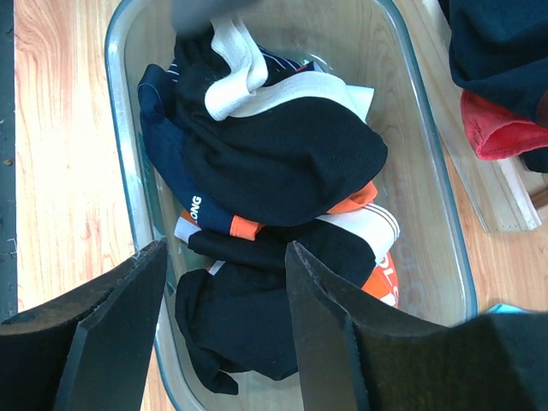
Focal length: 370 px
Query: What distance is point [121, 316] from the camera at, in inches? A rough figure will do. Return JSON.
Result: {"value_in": 4}
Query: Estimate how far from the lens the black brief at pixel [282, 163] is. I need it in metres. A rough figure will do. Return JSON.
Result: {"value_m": 0.26}
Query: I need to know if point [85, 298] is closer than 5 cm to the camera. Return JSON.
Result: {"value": false}
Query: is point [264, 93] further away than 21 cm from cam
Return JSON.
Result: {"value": true}
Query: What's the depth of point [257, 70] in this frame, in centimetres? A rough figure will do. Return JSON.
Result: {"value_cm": 26}
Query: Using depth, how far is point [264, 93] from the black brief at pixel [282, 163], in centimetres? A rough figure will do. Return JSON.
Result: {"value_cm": 7}
